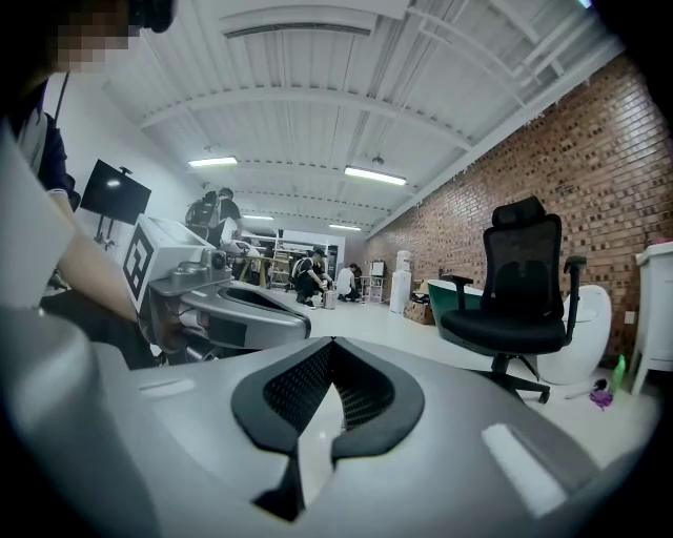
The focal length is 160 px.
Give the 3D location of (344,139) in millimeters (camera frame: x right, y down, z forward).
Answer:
(161, -2164, 2346)

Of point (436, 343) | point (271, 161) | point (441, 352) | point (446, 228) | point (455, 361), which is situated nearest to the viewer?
point (455, 361)

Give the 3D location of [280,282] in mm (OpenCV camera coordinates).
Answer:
(-2079, 705, 5813)

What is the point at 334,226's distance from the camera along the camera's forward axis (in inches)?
237.17

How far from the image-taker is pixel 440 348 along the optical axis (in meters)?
1.238

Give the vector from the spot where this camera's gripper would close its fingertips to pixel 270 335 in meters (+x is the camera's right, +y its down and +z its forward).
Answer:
(-0.042, 0.002, 0.004)

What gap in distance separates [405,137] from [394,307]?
3.135 m

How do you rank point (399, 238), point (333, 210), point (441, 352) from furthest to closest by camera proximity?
point (333, 210), point (399, 238), point (441, 352)

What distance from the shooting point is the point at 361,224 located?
6080mm

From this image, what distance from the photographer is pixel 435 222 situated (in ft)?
8.716

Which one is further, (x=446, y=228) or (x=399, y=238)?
(x=399, y=238)

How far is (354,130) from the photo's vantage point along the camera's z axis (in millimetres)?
2135

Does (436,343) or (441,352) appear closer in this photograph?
(441,352)

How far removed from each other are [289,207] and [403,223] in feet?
12.475

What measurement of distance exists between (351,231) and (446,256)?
4.249m

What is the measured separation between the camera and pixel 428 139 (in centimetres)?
197.8

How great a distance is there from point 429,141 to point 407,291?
9.166ft

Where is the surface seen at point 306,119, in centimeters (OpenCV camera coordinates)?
(-45.0, -227.7, 197.1)

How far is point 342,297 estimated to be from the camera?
430.1 cm

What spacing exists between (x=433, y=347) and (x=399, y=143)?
3.016 m

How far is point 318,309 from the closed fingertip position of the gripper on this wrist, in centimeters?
281.7

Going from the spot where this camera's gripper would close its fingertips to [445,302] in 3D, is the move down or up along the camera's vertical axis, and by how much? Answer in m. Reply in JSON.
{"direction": "down", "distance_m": 0.368}

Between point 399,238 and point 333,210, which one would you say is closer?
point 399,238

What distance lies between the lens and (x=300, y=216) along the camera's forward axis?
6018 mm

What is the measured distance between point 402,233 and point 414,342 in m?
3.088

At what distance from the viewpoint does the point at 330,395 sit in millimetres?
637

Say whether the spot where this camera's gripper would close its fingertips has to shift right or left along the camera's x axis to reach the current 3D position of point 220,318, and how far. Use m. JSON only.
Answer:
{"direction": "left", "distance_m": 0.081}
